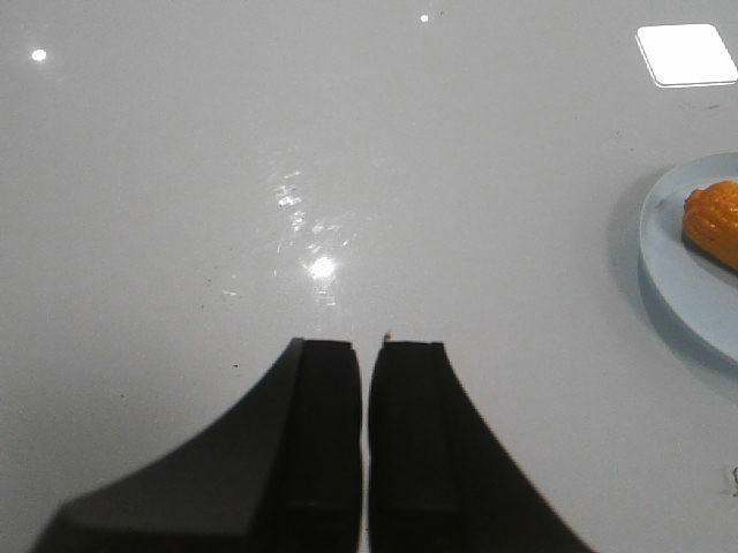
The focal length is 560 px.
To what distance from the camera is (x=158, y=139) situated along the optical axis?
19.11 inches

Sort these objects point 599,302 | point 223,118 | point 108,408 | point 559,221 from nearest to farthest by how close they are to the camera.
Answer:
point 108,408 → point 599,302 → point 559,221 → point 223,118

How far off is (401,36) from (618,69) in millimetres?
202

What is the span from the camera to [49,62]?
0.54 meters

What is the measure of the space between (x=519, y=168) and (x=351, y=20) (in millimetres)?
237

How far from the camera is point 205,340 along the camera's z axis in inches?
15.31

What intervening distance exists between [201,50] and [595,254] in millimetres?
401

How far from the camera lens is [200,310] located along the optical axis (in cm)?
40.1

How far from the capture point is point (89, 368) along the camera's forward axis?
0.38 m

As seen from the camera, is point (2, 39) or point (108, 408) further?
point (2, 39)

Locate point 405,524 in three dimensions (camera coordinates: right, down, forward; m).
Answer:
(0.004, 0.034, 0.071)

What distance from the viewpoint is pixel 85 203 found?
0.45 m

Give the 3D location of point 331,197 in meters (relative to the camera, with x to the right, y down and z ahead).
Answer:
(-0.031, -0.043, 0.450)

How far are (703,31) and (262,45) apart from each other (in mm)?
423

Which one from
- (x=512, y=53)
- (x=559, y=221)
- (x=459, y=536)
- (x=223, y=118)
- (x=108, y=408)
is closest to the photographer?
(x=459, y=536)

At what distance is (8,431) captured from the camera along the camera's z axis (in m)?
0.36

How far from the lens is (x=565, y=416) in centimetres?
35.9

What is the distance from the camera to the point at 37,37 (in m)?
0.56

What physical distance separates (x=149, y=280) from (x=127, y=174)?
4.18 inches

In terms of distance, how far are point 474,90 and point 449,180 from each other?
0.347 feet

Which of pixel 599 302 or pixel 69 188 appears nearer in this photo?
pixel 599 302

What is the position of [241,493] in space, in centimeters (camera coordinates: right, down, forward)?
(-1.5, 2.8, 6.7)

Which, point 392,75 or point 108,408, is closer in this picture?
point 108,408
